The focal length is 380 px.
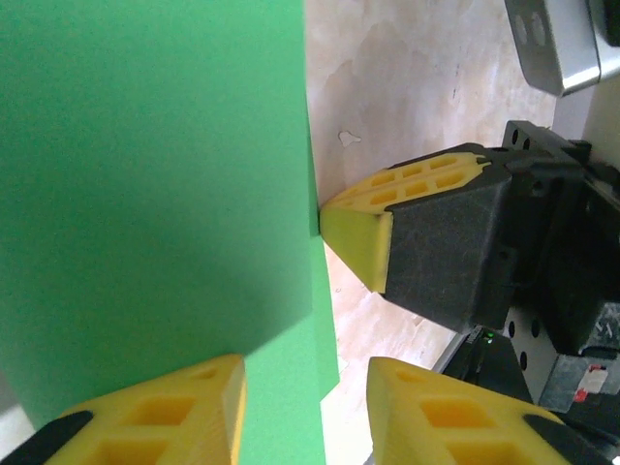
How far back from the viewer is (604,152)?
12.7 cm

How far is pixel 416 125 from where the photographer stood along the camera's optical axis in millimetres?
207

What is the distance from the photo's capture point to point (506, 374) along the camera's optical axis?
0.364 meters

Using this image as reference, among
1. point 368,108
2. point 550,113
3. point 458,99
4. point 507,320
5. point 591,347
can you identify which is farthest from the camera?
point 550,113

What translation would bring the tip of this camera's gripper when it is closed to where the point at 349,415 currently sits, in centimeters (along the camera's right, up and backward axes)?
(2.6, -7.1, -12.8)

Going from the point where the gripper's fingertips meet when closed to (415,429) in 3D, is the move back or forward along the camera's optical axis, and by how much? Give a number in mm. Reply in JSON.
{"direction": "back", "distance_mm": 32}

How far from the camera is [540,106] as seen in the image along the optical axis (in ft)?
1.349

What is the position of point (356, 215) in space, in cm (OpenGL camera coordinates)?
(1.9, 0.7, -13.6)

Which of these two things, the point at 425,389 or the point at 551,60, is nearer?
the point at 425,389

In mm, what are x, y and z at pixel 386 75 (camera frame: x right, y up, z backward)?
(38, 74, -174)

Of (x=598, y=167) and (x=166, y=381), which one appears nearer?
(x=166, y=381)

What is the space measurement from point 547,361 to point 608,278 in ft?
0.100

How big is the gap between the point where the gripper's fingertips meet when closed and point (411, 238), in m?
0.059

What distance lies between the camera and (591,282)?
10.2cm

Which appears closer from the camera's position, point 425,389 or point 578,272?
point 425,389

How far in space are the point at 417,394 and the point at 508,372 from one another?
0.357m

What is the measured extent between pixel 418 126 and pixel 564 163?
4.00 inches

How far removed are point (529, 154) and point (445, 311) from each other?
61mm

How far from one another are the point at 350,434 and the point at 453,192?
0.571 feet

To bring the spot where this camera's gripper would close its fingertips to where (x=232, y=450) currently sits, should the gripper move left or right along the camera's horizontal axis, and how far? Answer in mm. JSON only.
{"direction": "left", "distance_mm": 17}

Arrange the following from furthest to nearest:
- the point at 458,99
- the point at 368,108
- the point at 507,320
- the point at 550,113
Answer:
the point at 550,113 > the point at 458,99 > the point at 368,108 > the point at 507,320

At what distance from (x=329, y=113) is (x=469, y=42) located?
5.75 inches

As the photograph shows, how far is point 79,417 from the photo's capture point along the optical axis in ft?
0.210

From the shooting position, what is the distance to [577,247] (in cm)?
11.5

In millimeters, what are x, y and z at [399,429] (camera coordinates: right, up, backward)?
(18, -36, -70)

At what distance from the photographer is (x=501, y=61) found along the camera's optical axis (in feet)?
0.948

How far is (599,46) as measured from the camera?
10.2 cm
